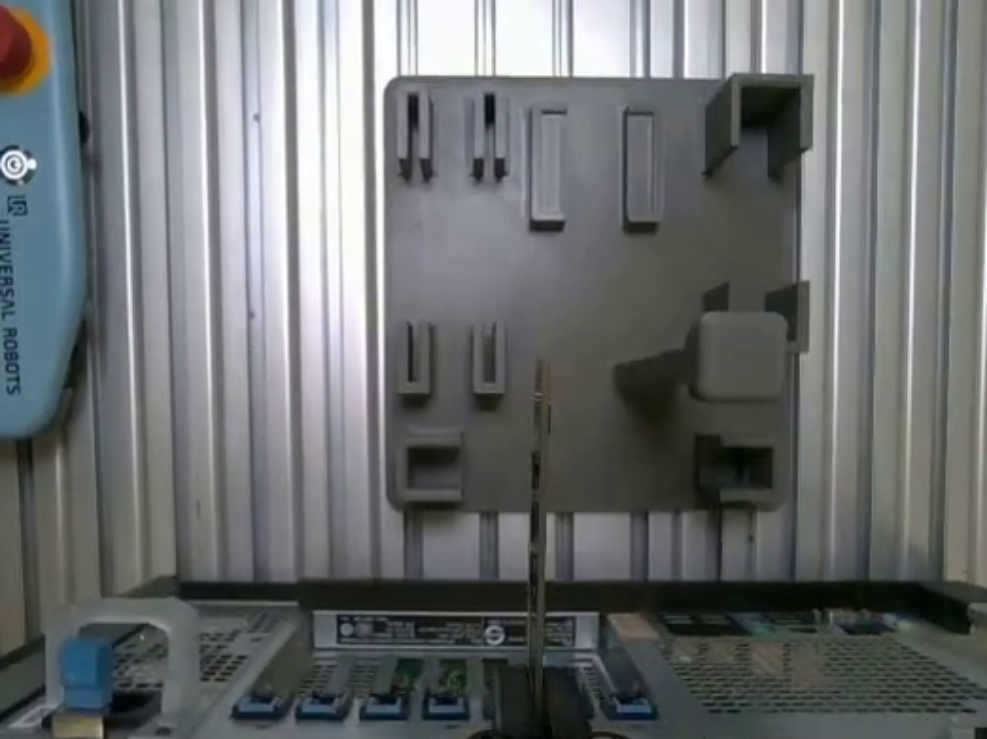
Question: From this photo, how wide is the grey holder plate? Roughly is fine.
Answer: 0.20 metres.

